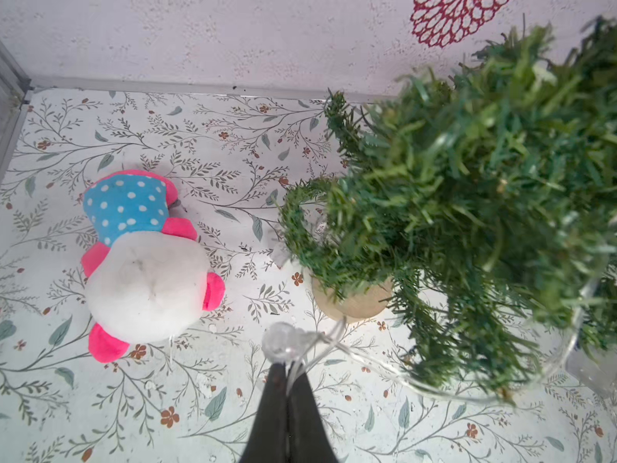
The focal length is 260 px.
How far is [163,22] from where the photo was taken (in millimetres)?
392

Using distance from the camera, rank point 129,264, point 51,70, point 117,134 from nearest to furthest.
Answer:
1. point 129,264
2. point 117,134
3. point 51,70

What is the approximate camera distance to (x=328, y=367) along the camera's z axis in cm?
32.4

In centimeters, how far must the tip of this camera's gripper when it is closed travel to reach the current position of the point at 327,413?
26.2

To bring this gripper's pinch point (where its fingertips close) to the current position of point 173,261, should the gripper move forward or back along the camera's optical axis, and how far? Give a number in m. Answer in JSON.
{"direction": "forward", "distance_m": 0.171}

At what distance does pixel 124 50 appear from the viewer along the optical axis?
1.369ft

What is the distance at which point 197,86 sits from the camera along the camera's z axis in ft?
1.47

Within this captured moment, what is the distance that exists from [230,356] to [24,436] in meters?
0.21

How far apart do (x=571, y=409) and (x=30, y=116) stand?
867mm

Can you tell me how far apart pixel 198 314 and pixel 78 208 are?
237 millimetres

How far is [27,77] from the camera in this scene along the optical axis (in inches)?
16.06

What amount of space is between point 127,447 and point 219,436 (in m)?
0.09

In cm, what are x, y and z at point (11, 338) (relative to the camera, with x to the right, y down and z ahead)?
(-33.4, 11.3, 27.0)

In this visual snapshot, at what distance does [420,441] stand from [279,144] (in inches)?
16.91

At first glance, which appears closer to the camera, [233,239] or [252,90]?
[233,239]

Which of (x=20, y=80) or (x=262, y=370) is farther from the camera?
(x=20, y=80)

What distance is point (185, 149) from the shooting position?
39.8cm

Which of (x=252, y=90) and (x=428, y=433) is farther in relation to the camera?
(x=252, y=90)

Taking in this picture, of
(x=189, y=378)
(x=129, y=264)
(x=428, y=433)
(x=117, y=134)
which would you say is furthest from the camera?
(x=117, y=134)

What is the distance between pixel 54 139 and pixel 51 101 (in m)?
0.08

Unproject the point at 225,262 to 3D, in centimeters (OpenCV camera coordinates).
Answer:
(-11.4, 3.9, 34.6)

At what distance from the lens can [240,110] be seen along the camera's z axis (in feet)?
1.46

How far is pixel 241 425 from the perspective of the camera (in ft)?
0.94

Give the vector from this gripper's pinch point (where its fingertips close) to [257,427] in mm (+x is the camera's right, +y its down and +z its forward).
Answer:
(-8, -1, -28)

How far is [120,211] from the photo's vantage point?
0.900 ft

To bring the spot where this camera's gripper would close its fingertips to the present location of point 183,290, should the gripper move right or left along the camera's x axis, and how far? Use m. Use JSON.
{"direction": "left", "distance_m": 0.124}

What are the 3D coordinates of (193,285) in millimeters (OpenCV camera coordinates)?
(-123, 53, 268)
